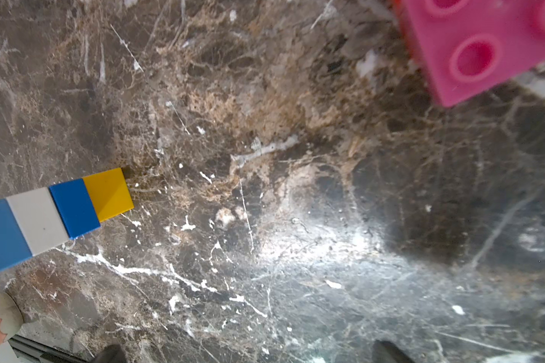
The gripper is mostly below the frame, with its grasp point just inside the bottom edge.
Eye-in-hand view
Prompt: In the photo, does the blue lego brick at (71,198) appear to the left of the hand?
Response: Yes.

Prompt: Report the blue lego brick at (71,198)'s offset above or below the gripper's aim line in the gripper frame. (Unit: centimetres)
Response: 2.4 cm up.

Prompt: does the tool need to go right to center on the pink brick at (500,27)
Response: Yes.

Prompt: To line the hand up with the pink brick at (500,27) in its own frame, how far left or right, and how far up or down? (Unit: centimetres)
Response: 5.8 cm right, 9.7 cm up.

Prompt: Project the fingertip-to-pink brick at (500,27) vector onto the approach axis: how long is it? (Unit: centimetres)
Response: 0.9 cm.

